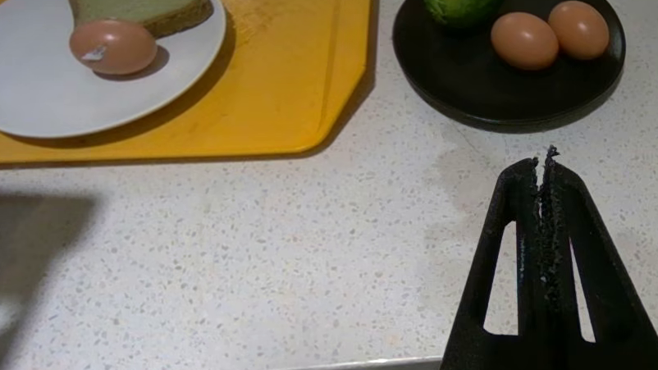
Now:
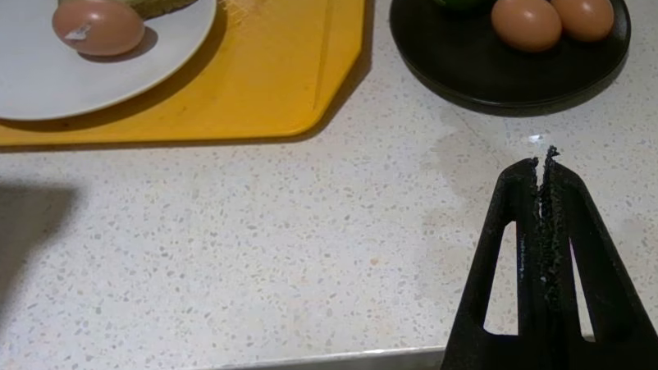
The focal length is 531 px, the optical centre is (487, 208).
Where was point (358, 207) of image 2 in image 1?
[362, 222]
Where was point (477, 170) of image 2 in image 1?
[478, 185]
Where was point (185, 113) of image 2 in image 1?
[197, 130]
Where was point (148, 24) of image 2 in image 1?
[160, 43]
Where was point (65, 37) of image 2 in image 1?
[81, 57]
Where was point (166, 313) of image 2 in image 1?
[180, 324]
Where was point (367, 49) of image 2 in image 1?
[371, 67]
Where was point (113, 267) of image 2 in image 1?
[129, 280]
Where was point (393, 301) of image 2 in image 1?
[396, 312]
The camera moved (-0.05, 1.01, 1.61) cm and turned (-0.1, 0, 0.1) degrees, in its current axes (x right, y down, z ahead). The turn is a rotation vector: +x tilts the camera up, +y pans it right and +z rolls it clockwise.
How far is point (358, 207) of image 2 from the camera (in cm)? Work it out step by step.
Same point in image 1: (362, 222)
Lens distortion: small
Corrected for the turn = (362, 222) rotated by (0.1, 0, -0.1) degrees = (362, 221)
Disparity in y = 221 - 207 = 14 px
Pixels from centre = 221 - 208 = 13 px
Depth = (focal length * move down - pixels from centre * move ahead) / disparity = (531 * 1.01 - 13 * 1.61) / 14 = (536.31 - 20.93) / 14 = 515.38 / 14 = 36.8 cm
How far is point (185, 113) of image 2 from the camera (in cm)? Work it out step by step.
Same point in image 1: (197, 130)
Lens distortion: small
Corrected for the turn = (197, 130) rotated by (0.1, 0, -0.1) degrees = (197, 130)
Disparity in y = 130 - 113 = 17 px
Pixels from centre = 130 - 208 = -78 px
Depth = (focal length * move down - pixels from centre * move ahead) / disparity = (531 * 1.01 - (-78) * 1.61) / 17 = (536.31 - (-125.58)) / 17 = 661.89 / 17 = 38.9 cm
